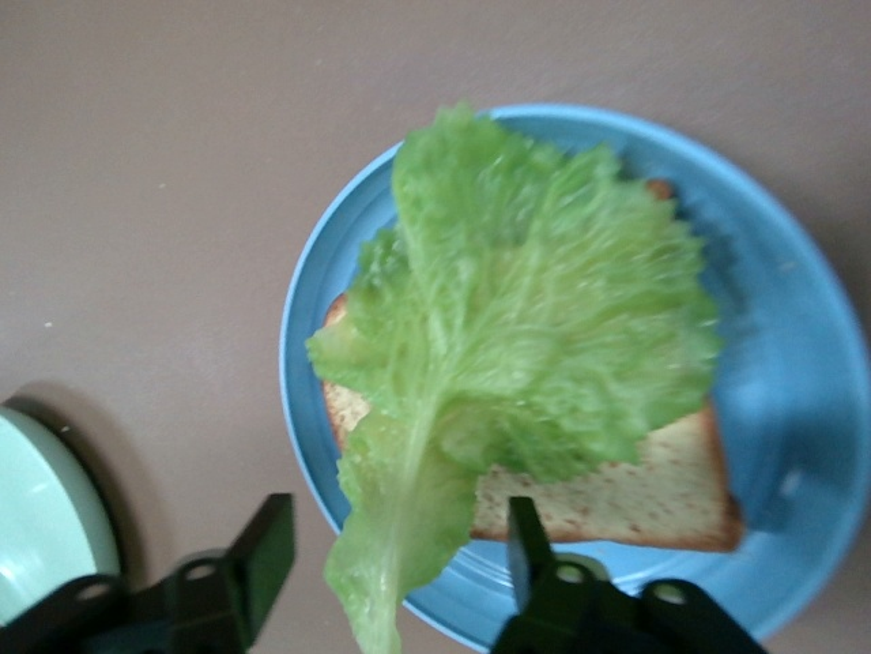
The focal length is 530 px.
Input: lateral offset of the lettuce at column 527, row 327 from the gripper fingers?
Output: Best guess: 0.036 meters right.
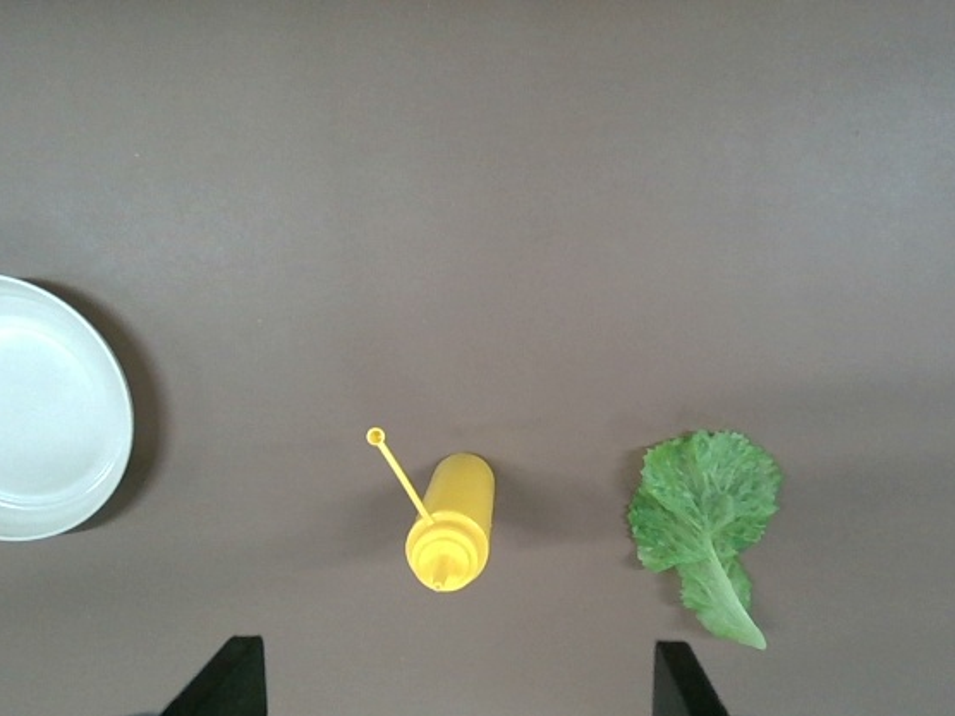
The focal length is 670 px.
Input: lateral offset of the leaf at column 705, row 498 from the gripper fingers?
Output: Best guess: 0.160 meters right.
